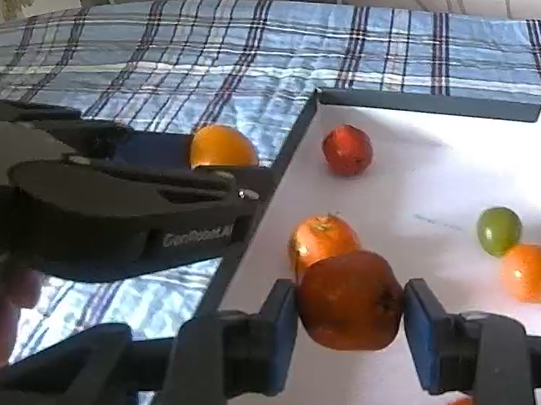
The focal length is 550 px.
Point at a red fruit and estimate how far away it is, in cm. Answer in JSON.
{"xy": [348, 150], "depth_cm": 36.5}
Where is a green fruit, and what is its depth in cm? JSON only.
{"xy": [498, 231], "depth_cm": 29.7}
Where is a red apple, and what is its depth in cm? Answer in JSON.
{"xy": [350, 299], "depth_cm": 12.9}
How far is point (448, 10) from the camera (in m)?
0.71
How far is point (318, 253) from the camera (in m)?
0.28
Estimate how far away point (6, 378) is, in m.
0.07
